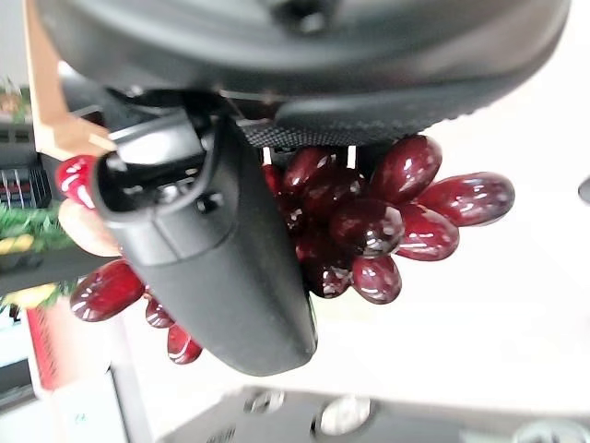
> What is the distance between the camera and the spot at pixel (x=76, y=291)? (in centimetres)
Roughly 10.3 cm.
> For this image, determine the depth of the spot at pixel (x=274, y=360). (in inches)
Roughly 3.2 in.
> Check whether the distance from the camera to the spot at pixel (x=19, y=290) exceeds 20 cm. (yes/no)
Yes.
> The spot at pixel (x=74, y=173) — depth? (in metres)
Roughly 0.111 m.
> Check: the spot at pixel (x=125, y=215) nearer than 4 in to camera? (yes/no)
Yes.
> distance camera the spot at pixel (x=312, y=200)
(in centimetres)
Roughly 10.0 cm.
